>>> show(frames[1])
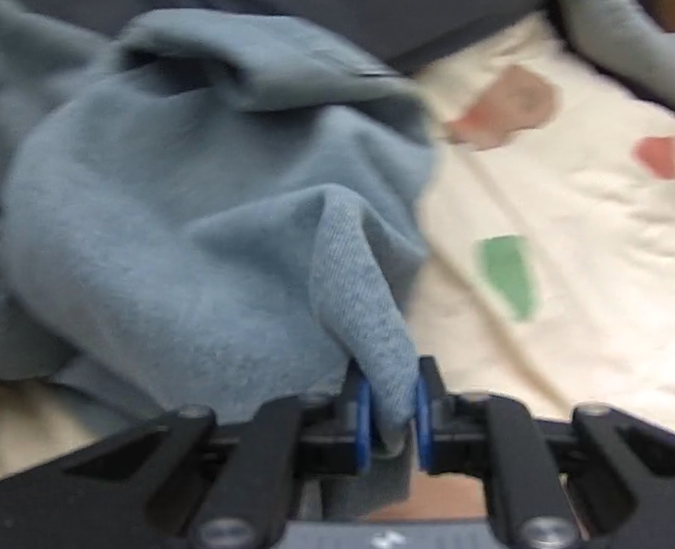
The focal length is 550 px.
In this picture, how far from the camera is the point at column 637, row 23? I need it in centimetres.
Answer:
52.3
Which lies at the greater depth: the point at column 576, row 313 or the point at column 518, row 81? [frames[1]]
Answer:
point at column 518, row 81
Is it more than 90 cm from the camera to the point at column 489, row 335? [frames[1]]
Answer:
no
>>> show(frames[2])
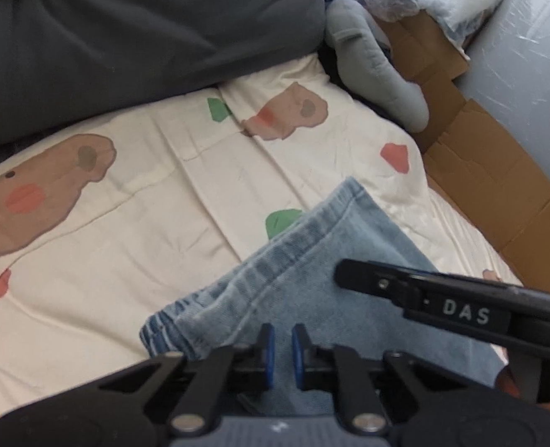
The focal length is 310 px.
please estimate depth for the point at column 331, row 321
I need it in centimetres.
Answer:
17.7
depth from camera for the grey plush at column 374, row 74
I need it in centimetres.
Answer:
45.4
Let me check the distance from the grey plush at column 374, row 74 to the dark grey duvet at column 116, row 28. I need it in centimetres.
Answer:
39.7
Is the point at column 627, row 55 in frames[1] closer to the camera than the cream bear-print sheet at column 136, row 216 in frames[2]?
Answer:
no
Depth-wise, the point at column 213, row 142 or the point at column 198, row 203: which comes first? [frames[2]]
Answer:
point at column 198, row 203
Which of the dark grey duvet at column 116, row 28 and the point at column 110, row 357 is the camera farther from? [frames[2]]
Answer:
dark grey duvet at column 116, row 28
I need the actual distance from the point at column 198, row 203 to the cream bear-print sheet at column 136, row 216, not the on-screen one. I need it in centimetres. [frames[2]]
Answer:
5.9
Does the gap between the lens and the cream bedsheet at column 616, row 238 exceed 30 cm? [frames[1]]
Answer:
yes
